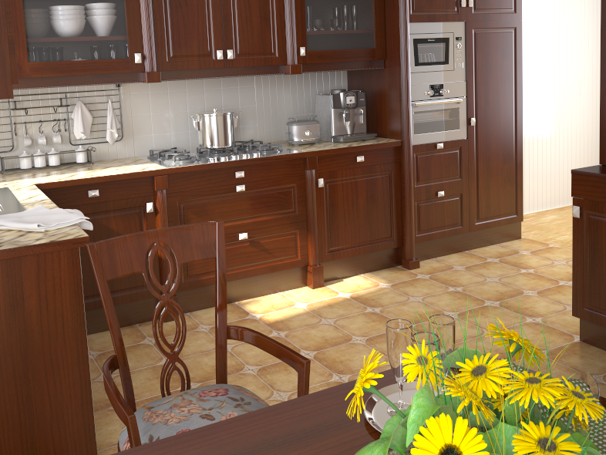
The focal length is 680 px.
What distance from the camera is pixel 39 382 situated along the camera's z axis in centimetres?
216

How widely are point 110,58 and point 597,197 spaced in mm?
2388

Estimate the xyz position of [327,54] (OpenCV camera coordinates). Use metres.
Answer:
(0.15, -1.03, 3.99)

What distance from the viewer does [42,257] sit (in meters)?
2.09

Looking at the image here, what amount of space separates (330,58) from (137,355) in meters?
2.00

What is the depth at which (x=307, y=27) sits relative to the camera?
12.8ft

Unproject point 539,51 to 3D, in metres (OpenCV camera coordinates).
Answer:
(1.92, -1.43, 5.46)

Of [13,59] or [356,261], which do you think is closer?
[13,59]

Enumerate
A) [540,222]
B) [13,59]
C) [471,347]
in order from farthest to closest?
[540,222]
[471,347]
[13,59]

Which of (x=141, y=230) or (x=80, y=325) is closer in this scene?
(x=80, y=325)

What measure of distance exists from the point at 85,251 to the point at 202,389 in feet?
6.60

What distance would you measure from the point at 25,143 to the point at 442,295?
2.44 meters

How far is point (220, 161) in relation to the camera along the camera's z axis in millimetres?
3628

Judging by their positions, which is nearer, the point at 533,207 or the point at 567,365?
the point at 567,365

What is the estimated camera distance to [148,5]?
3393 millimetres

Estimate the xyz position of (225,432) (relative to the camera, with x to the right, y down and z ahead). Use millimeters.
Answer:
(-121, 316, 1101)

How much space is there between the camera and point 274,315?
12.1 feet

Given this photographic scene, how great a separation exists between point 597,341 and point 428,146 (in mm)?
1654

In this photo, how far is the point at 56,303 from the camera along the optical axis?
2.14 metres

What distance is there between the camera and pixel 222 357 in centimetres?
171

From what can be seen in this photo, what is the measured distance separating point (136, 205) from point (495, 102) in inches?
98.7

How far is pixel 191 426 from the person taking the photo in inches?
56.4

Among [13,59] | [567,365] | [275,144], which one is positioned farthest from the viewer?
[275,144]
